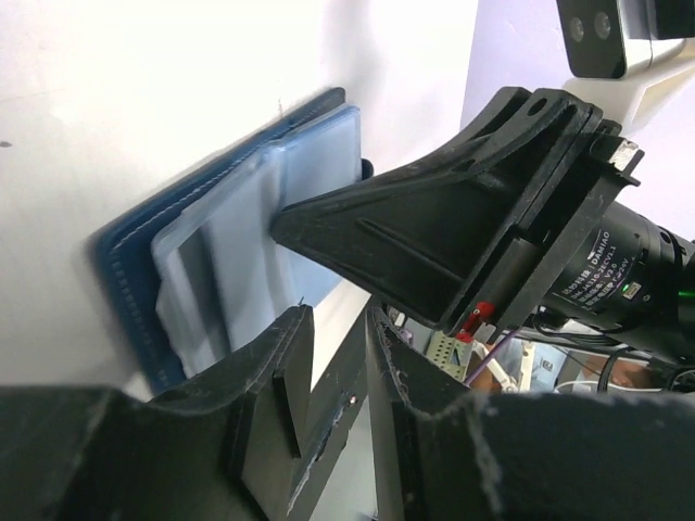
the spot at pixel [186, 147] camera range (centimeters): 13.2
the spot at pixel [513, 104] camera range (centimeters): 17.9
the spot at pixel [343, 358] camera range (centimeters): 34.4
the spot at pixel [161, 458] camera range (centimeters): 4.2
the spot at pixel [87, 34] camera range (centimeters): 9.6
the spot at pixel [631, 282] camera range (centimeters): 17.5
